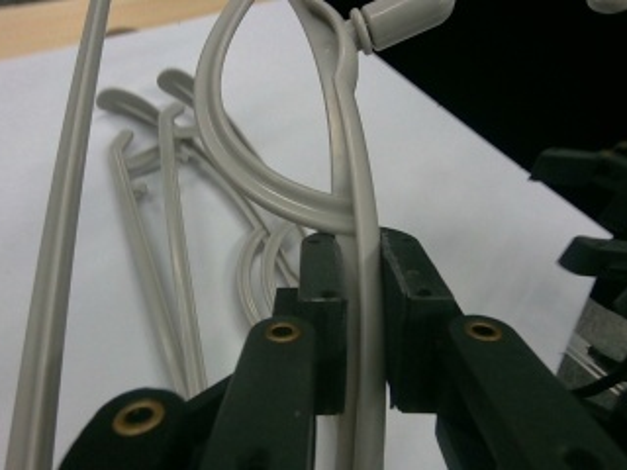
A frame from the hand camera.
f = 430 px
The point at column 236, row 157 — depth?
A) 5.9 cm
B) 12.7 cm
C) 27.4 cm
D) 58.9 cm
B) 12.7 cm
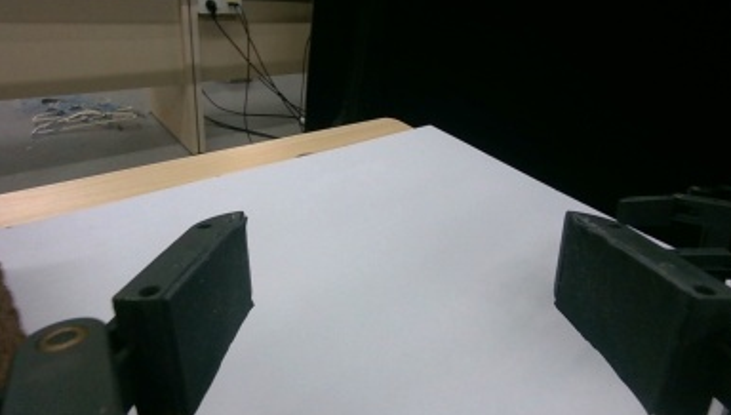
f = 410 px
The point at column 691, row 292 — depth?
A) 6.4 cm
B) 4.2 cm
A) 6.4 cm
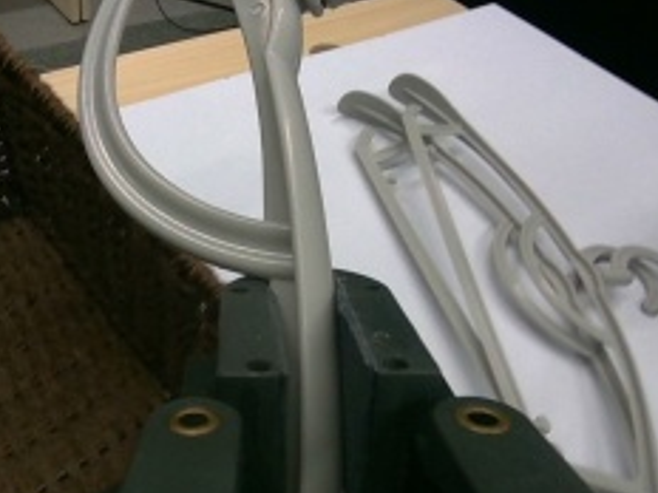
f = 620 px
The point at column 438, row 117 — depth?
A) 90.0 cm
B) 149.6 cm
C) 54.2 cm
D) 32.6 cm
C) 54.2 cm
